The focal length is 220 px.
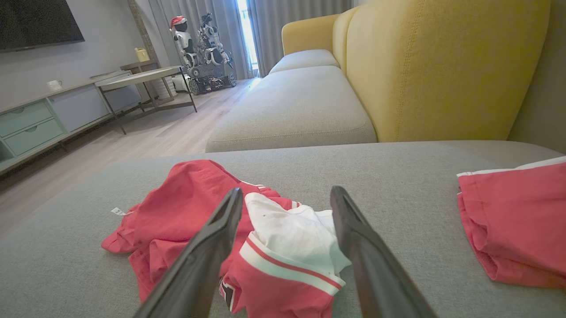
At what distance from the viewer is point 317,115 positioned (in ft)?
2.316

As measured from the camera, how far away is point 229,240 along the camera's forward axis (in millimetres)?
84

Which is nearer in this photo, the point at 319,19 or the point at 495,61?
the point at 495,61

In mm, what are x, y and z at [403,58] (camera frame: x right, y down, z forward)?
(278, -273, 495)

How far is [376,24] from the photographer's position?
67.2 centimetres

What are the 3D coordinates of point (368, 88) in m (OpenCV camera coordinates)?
(0.301, -0.313, 0.769)

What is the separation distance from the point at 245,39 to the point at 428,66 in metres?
3.690

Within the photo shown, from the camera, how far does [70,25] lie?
205.3cm

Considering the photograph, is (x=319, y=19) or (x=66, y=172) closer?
(x=66, y=172)

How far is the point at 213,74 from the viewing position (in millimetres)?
3265

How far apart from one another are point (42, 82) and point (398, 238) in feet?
9.743

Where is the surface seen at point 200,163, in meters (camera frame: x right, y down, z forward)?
(-0.112, -0.017, 0.294)

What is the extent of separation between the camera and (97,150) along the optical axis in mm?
1832

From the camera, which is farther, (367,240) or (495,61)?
(495,61)

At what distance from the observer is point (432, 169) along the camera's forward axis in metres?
0.349

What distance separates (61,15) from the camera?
1963 mm

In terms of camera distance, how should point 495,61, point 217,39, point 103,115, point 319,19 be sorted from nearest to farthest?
point 495,61, point 103,115, point 319,19, point 217,39

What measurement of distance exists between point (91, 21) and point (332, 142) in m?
3.252

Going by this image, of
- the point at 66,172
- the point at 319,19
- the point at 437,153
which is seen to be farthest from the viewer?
the point at 319,19

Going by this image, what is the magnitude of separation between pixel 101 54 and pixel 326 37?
2596 mm

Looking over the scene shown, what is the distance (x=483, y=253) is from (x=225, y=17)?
162.66 inches

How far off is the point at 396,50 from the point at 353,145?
0.850ft

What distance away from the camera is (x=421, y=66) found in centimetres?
47.7
